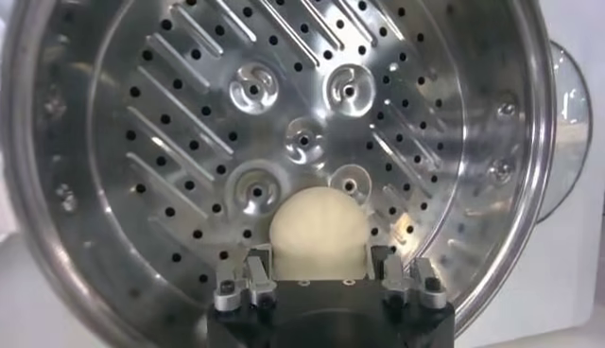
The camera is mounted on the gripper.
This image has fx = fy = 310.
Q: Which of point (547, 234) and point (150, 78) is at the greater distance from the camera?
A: Point (547, 234).
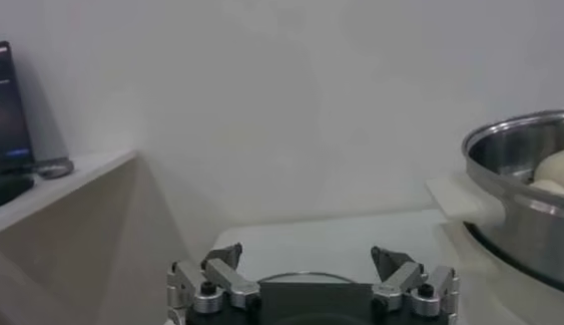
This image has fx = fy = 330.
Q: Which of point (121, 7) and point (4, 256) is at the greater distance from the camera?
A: Point (4, 256).
